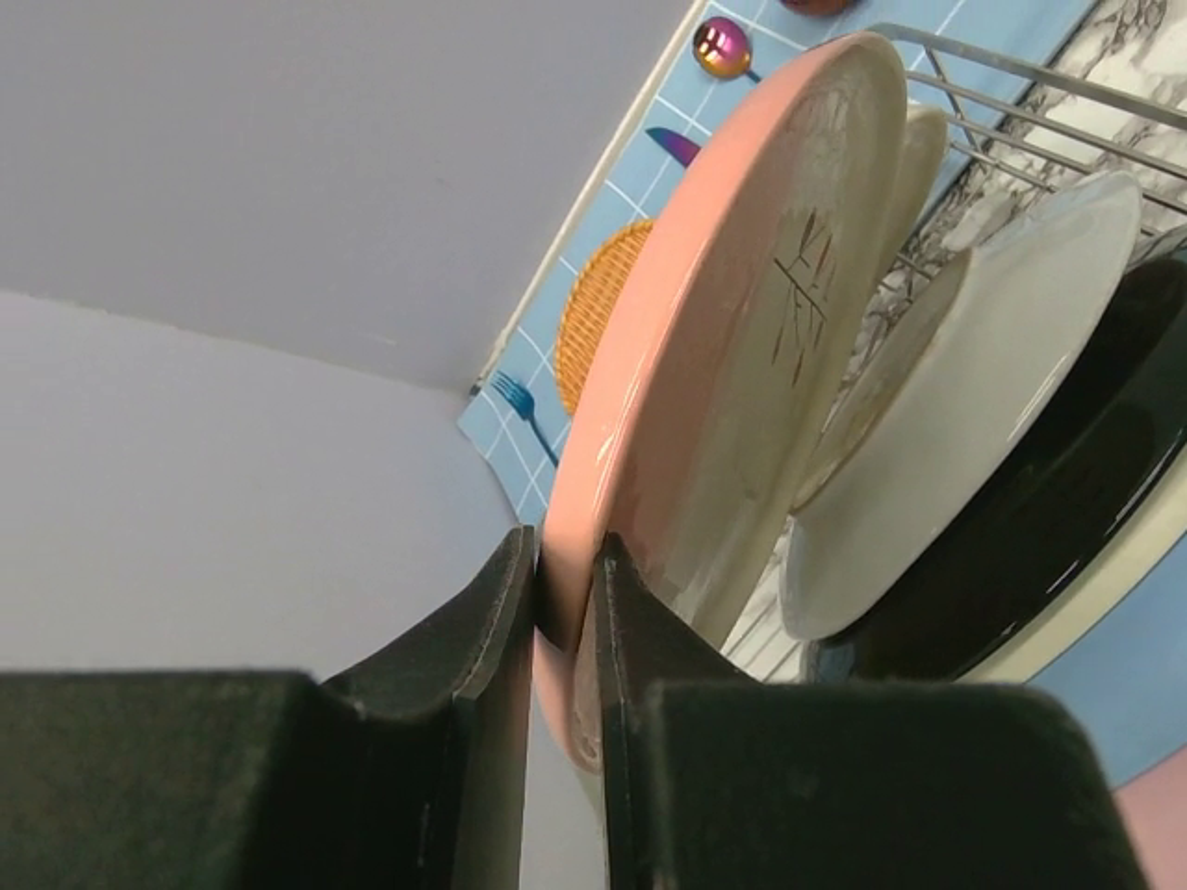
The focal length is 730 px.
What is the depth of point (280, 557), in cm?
51.1
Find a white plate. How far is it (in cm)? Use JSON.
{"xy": [1035, 288], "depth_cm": 22.5}
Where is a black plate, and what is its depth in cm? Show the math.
Pixel: (1106, 436)
Opposite edges: (1005, 460), (1104, 543)
Size in pixels = sqrt((1104 - 1005)^2 + (543 - 460)^2) = 129 px
True size: about 3.4 cm
Distance = focal length * true size / size in pixels = 730 * 3.4 / 129 = 19.2 cm
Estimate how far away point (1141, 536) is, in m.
0.172
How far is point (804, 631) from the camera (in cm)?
25.8
